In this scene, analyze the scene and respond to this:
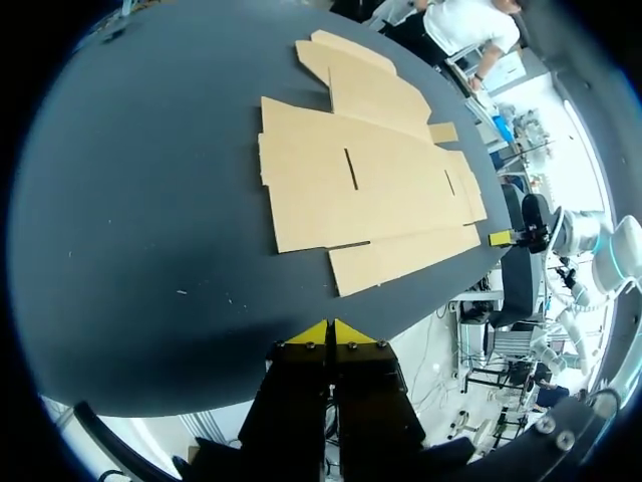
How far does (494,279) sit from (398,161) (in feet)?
8.45

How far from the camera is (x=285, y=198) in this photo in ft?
0.49

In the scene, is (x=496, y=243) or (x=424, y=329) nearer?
(x=496, y=243)

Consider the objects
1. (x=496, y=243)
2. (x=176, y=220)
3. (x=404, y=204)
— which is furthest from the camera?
(x=496, y=243)

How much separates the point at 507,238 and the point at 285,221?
1.160 feet

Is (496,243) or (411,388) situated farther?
(411,388)

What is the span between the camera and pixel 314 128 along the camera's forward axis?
0.577 ft

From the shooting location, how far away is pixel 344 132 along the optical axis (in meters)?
0.19

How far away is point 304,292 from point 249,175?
3.73 inches

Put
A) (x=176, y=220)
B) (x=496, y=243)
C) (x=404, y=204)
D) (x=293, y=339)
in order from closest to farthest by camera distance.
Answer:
(x=293, y=339) < (x=176, y=220) < (x=404, y=204) < (x=496, y=243)

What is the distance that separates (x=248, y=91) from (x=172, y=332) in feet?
0.69

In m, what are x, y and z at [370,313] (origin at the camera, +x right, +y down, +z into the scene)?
(0.034, 0.056, 0.172)

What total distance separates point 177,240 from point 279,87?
175 mm

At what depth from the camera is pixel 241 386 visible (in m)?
0.11

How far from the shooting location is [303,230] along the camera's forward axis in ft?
0.50

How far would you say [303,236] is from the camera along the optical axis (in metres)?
0.15

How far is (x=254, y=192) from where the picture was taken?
0.463ft

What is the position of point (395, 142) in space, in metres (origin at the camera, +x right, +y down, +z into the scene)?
(0.083, -0.134, 0.234)

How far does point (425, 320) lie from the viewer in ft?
4.24

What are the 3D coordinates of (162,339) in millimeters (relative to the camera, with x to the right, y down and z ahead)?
(-107, 58, 93)

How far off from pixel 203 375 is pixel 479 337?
1728mm

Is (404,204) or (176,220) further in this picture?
(404,204)

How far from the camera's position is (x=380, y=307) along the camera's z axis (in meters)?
0.18
